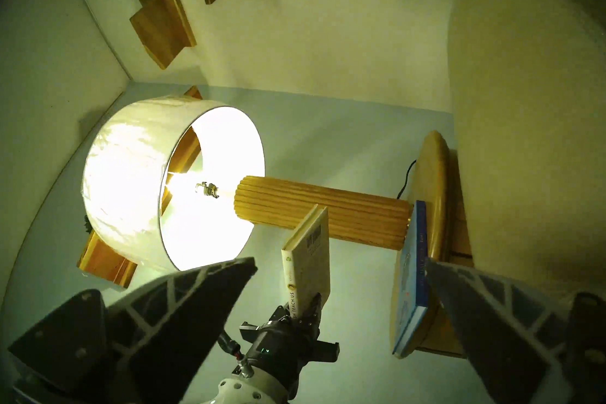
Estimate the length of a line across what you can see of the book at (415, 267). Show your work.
Actual size ≈ 22.4 cm
Edge pixels: (409, 341), (421, 200)
Size in pixels = sqrt((421 - 409)^2 + (341 - 200)^2) = 142 px
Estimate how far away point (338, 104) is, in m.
1.373
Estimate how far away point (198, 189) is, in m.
0.704
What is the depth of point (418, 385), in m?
0.717
